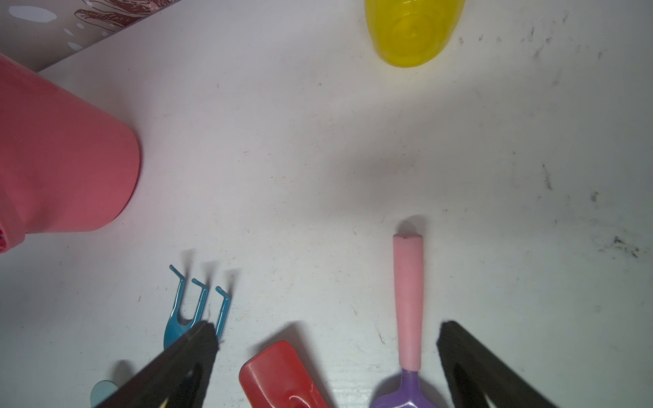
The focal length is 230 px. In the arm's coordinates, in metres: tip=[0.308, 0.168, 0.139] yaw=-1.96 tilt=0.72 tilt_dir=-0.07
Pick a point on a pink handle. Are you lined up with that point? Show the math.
Pink handle: at (409, 242)
Spot straight below the gripper: (365, 288)
Offset right in the image ≈ 0.041 m
Offset up in the image ≈ 0.038 m
Image right, in the arm's axes = (cos(yaw), sin(yaw)) = (cos(-1.96), sin(-1.96)) = (-0.379, -0.925)
Image up, in the arm's axes = (-sin(yaw), cos(yaw)) = (0.925, -0.379)
Move = offset right × image right + offset up × image up = 0.041 × (-0.379, -0.925) + 0.038 × (0.925, -0.379) = (0.020, -0.052) m
New position = tip + move = (0.308, 0.168) + (0.020, -0.052) = (0.328, 0.116) m
Length of the move = √(0.020² + (-0.052)²) = 0.056 m
Lined up (within 0.02 m)? 0.056 ≥ 0.02, so no
